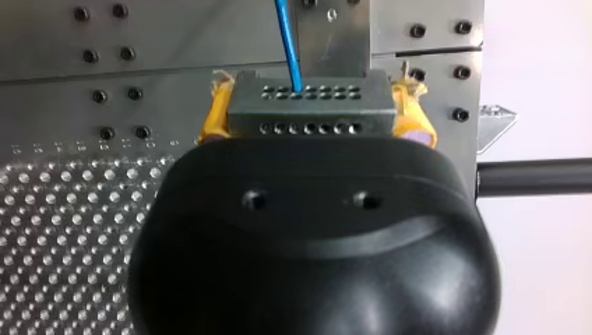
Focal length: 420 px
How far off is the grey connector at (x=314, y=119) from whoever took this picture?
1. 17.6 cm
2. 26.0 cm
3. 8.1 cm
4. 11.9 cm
4.
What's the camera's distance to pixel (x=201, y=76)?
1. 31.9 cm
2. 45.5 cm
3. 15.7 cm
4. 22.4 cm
1.
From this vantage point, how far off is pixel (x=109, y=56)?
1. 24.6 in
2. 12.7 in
2.
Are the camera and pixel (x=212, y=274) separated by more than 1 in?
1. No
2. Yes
2.
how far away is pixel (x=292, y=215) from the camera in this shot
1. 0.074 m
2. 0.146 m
1.
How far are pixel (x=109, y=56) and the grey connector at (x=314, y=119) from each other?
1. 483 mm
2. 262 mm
2.
